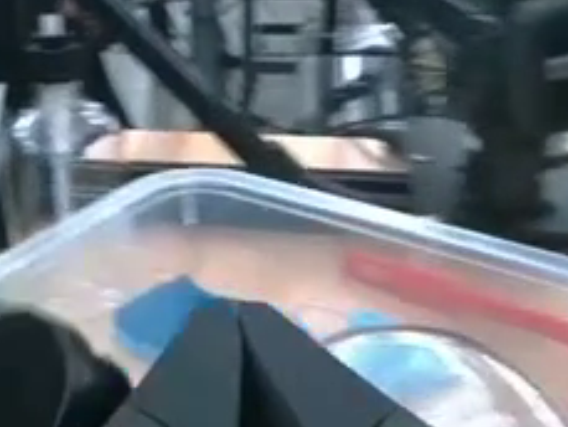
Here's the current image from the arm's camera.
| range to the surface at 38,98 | 45 centimetres. |
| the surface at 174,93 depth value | 56 centimetres. |
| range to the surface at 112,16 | 54 centimetres. |
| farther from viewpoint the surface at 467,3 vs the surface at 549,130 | The surface at 467,3. |
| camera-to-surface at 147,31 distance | 55 centimetres. |
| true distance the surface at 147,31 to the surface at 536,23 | 27 centimetres. |
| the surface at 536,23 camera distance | 38 centimetres. |
